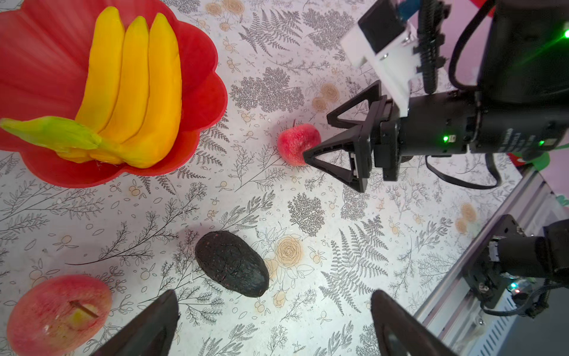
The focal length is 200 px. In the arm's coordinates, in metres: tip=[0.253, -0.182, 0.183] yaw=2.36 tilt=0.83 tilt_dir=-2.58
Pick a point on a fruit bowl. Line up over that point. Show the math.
Fruit bowl: at (46, 32)
Going straight down, the gripper lands at: (244, 279)
Error right in the image ≈ -0.249 m
Error up in the image ≈ 0.260 m
Image right, in the arm's axes = (cos(yaw), sin(yaw)) = (cos(2.36), sin(2.36)) = (-0.710, 0.704)
Image up, in the arm's axes = (-sin(yaw), cos(yaw)) = (-0.704, -0.710)
Move = error right × image right + error up × image up = -0.249 × (-0.710, 0.704) + 0.260 × (-0.704, -0.710) = (-0.006, -0.360) m
Target = tip + move = (0.253, -0.182) + (-0.006, -0.360) = (0.247, -0.542) m
Distance to move = √((-0.006)² + (-0.360)²) = 0.360 m
Lined up to begin with (within 0.02 m)? 0.360 ≥ 0.02, so no
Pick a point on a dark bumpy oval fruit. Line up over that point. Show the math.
Dark bumpy oval fruit: at (230, 262)
Going straight down, the gripper lands at: (244, 279)
Error right in the image ≈ -0.017 m
Error up in the image ≈ 0.017 m
Image right, in the arm's axes = (cos(yaw), sin(yaw)) = (cos(2.36), sin(2.36)) = (-0.710, 0.704)
Image up, in the arm's axes = (-sin(yaw), cos(yaw)) = (-0.704, -0.710)
Move = error right × image right + error up × image up = -0.017 × (-0.710, 0.704) + 0.017 × (-0.704, -0.710) = (0.000, -0.024) m
Target = tip + move = (0.253, -0.182) + (0.000, -0.024) = (0.253, -0.206) m
Distance to move = √(0.000² + (-0.024)²) = 0.024 m
Lined up to begin with (within 0.02 m)? 0.024 ≥ 0.02, so no
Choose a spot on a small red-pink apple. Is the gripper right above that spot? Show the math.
Small red-pink apple: at (299, 138)
Going straight down, the gripper lands at: (244, 279)
Error right in the image ≈ 0.065 m
Error up in the image ≈ 0.166 m
Image right, in the arm's axes = (cos(yaw), sin(yaw)) = (cos(2.36), sin(2.36)) = (-0.710, 0.704)
Image up, in the arm's axes = (-sin(yaw), cos(yaw)) = (-0.704, -0.710)
Move = error right × image right + error up × image up = 0.065 × (-0.710, 0.704) + 0.166 × (-0.704, -0.710) = (-0.163, -0.072) m
Target = tip + move = (0.253, -0.182) + (-0.163, -0.072) = (0.090, -0.254) m
Distance to move = √((-0.163)² + (-0.072)²) = 0.178 m
Lined up (within 0.02 m)? 0.178 ≥ 0.02, so no
